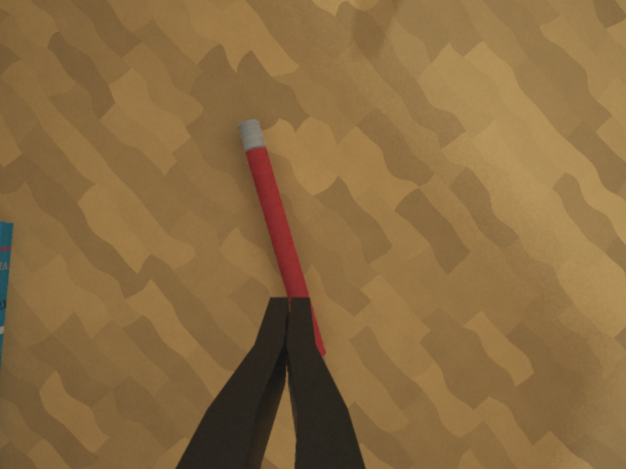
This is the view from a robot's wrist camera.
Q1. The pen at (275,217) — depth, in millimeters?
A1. approximately 212 mm

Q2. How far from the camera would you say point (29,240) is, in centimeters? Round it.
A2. approximately 22 cm

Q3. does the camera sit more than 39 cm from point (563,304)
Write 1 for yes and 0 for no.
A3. 0

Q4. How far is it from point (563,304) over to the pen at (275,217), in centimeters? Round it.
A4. approximately 16 cm

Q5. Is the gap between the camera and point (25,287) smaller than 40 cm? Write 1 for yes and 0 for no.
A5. 1

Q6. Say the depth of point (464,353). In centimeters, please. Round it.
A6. approximately 23 cm

